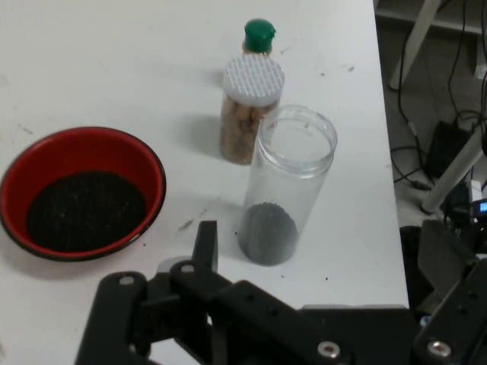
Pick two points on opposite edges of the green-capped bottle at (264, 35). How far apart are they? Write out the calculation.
Physical span ≈ 3.5 cm
Edge pixels: (245, 35), (275, 35)
Span in the image = 275 − 245 = 30 px
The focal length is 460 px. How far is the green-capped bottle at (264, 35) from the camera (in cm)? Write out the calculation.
Distance from the camera = focal length × physical span / span in the image = 460 × 3.5 / 30 = 53.7 cm
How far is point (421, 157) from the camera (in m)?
1.312
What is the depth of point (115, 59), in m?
0.643
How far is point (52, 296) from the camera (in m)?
0.445
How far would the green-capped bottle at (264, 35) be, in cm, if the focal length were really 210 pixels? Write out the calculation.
Distance from the camera = focal length × physical span / span in the image = 210 × 3.5 / 30 = 24.5 cm
